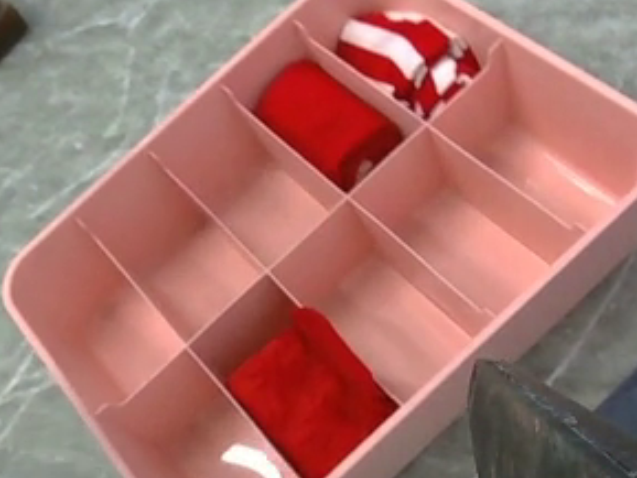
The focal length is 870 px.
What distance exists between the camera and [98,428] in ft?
1.417

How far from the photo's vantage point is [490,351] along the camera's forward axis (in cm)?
41.5

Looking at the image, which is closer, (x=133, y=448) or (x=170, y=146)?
(x=133, y=448)

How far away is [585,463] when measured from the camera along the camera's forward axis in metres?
0.099

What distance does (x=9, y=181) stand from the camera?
0.653 meters

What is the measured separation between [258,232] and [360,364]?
167mm

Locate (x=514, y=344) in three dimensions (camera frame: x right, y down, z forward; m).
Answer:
(0.098, 0.054, 0.443)

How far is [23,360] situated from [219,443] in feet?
0.540

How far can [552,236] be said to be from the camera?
17.90 inches

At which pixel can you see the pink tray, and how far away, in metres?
(474, 316), 0.436 metres

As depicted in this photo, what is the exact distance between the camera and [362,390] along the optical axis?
16.31 inches

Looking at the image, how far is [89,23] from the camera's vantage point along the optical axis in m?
0.709

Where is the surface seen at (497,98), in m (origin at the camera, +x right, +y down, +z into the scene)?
(0.100, -0.080, 0.506)

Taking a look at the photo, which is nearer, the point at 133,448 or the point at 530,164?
the point at 133,448

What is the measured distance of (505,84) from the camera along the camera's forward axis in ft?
1.648

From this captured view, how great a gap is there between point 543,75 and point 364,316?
0.164 m

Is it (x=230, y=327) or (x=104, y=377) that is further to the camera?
(x=104, y=377)

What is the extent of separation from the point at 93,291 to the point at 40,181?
0.139 meters
